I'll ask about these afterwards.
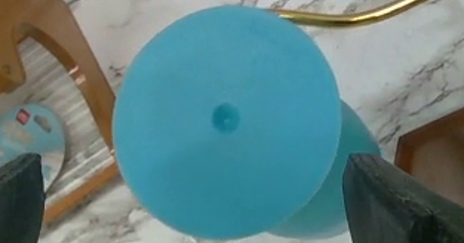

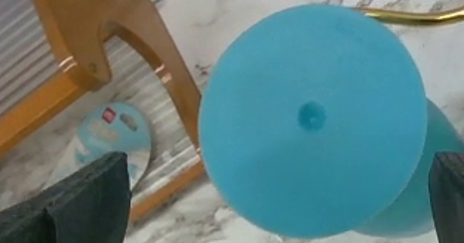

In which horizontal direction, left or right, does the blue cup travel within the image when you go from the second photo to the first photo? left
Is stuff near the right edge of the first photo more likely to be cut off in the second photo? yes
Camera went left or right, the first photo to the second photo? left
